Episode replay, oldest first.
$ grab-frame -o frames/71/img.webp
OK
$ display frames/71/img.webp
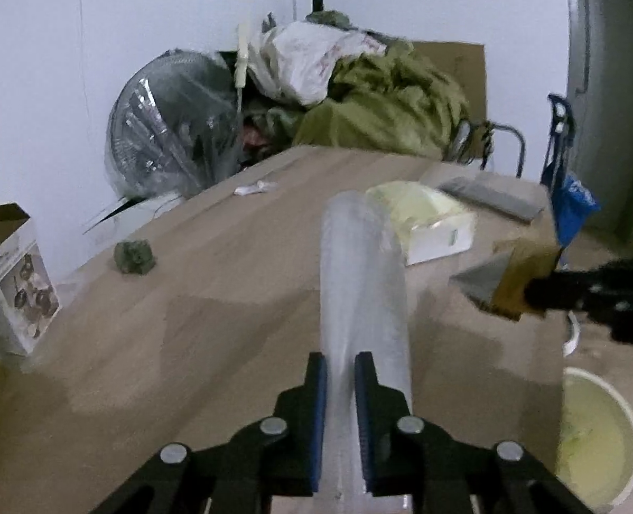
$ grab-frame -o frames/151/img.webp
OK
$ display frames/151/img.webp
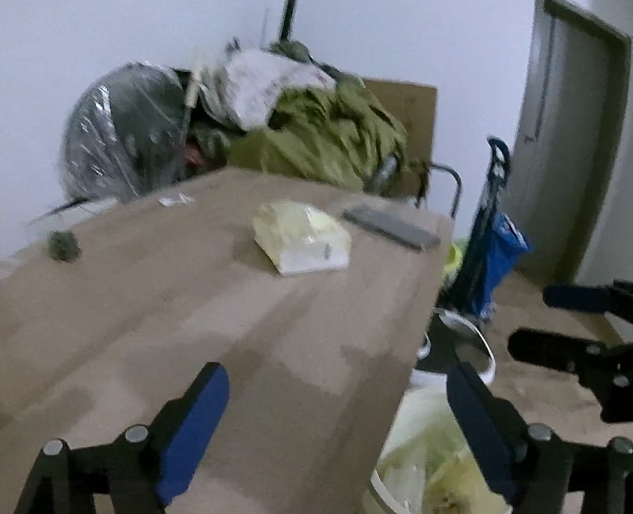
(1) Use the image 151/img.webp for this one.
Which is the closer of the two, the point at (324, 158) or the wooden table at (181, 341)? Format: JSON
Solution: {"answer": "wooden table at (181, 341)"}
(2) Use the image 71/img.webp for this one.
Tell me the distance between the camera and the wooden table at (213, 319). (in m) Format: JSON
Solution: {"answer_m": 0.290}
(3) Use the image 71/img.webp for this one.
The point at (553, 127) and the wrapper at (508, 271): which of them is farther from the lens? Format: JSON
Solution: {"answer": "point at (553, 127)"}
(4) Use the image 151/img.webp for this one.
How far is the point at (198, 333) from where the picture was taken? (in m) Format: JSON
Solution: {"answer_m": 0.282}
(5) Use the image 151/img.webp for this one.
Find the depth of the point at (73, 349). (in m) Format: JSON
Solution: {"answer_m": 0.231}
